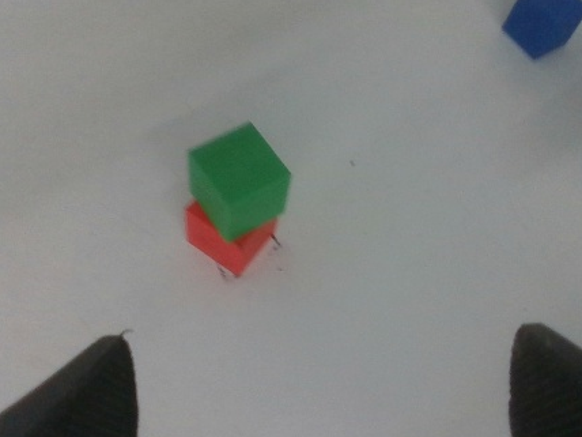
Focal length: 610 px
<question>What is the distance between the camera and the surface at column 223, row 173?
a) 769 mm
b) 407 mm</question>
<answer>b) 407 mm</answer>
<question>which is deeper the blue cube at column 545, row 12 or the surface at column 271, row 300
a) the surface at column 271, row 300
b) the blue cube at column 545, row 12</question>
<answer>b) the blue cube at column 545, row 12</answer>
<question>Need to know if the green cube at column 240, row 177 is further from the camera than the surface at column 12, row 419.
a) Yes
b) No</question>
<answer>a) Yes</answer>
